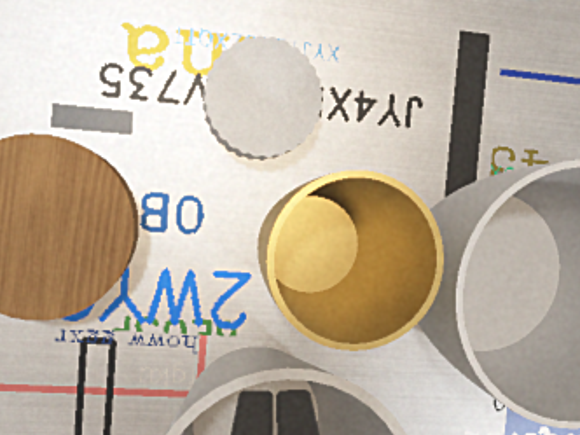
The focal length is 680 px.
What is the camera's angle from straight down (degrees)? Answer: 9
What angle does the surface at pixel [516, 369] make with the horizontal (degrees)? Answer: 82
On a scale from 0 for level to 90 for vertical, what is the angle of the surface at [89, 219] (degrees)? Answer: 0
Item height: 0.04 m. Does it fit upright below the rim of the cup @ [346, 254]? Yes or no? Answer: Yes.
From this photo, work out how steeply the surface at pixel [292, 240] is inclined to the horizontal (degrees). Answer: 0
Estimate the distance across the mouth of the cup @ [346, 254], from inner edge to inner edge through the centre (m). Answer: 0.05
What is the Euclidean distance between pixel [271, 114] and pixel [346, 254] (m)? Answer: 0.06
